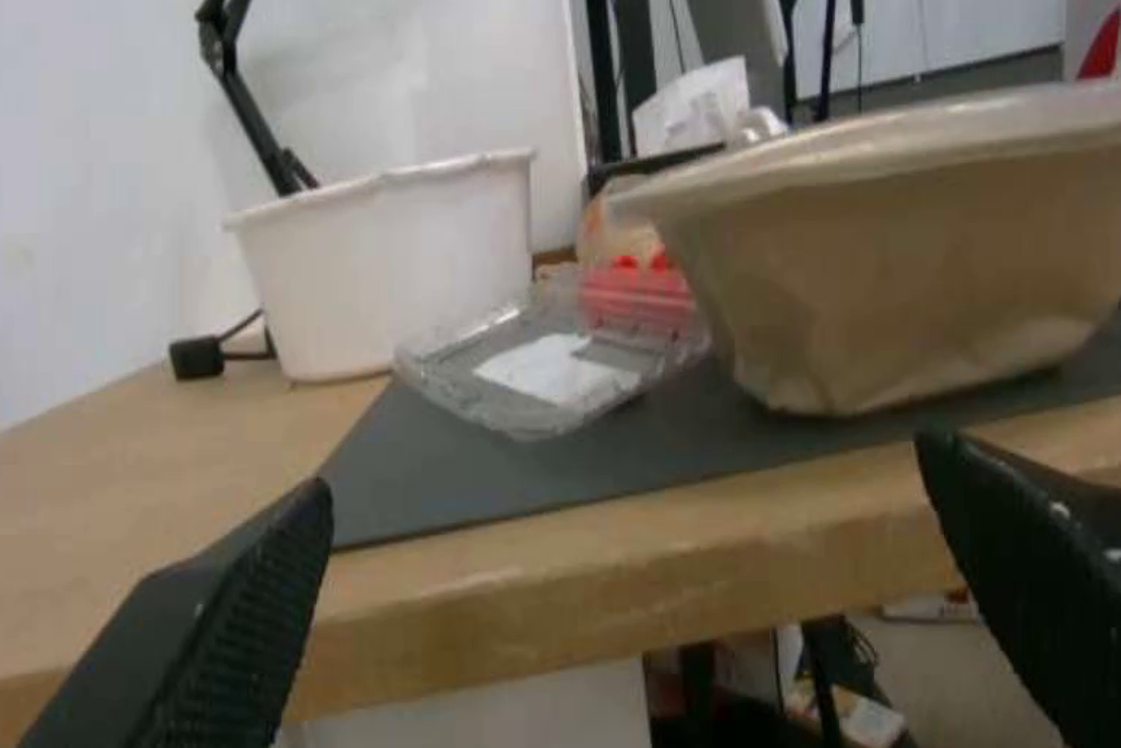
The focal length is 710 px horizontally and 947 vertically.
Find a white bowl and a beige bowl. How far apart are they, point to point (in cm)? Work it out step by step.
White bowl: at (379, 259), depth ~ 44.1 cm
Beige bowl: at (916, 251), depth ~ 20.0 cm
Offset across the image ~ 21.8 cm
Depth offset = 44.1 - 20.0 = 24.1 cm
Distance = sqrt(offset across the image**2 + depth offset**2) = sqrt(21.8**2 + 24.1**2) = 32.5 cm
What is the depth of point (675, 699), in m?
1.29
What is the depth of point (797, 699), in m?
1.25
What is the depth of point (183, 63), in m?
0.78
